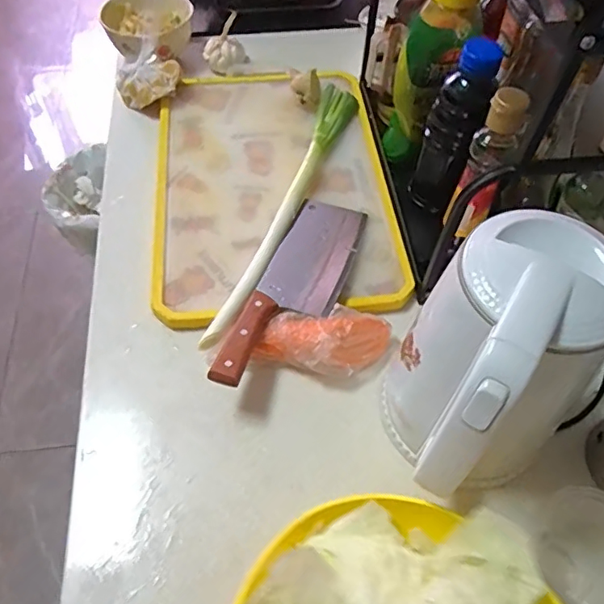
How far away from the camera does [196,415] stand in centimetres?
54.5

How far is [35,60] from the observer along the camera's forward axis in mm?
2326

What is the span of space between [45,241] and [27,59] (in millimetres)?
1121

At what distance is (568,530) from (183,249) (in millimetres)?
493

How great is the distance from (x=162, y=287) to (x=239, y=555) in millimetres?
298

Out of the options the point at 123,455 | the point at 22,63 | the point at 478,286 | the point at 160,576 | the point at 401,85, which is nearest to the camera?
the point at 478,286

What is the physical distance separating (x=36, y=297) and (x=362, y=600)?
1.53m

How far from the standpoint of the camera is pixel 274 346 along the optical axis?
0.54m

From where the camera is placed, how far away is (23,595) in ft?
3.90

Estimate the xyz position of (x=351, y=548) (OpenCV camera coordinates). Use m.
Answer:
(0.036, 0.177, 0.383)

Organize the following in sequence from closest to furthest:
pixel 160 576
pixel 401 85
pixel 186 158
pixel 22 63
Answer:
pixel 160 576
pixel 401 85
pixel 186 158
pixel 22 63

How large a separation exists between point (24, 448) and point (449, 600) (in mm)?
1361

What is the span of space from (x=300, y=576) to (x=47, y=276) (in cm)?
150.8

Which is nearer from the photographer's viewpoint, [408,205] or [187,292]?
[187,292]

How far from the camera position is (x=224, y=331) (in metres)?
0.56

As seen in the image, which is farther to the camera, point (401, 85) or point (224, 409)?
point (401, 85)

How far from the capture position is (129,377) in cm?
57.0

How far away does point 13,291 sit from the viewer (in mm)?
1648

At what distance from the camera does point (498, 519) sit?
14.83 inches

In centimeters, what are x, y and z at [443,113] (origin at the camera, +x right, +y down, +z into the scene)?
(15.7, -20.9, 59.3)

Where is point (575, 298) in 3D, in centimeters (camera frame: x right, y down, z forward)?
(17.2, -0.2, 33.6)

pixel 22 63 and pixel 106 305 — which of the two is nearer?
pixel 106 305

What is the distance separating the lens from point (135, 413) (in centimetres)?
54.6
